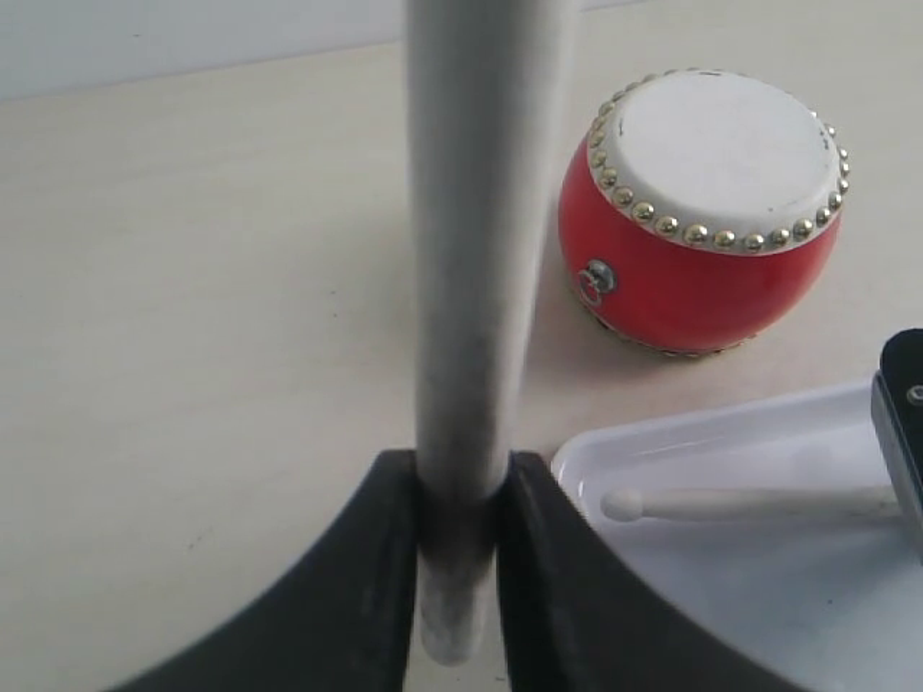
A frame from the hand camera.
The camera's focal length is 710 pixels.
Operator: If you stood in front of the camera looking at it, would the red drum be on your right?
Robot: no
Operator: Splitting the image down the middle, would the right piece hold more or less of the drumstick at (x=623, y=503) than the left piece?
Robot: more
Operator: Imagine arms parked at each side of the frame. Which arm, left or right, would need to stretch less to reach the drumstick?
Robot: right
